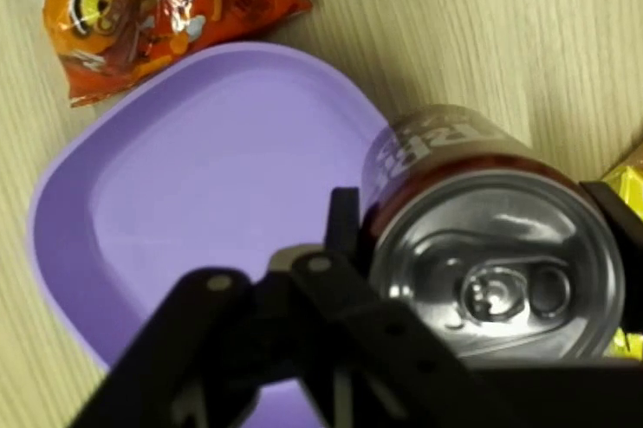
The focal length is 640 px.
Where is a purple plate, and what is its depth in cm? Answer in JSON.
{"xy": [191, 182], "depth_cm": 31.1}
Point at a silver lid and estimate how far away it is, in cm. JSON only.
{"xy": [496, 256], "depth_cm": 13.5}
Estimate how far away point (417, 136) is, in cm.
17.8
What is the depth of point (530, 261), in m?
0.13
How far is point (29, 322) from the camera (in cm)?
34.0
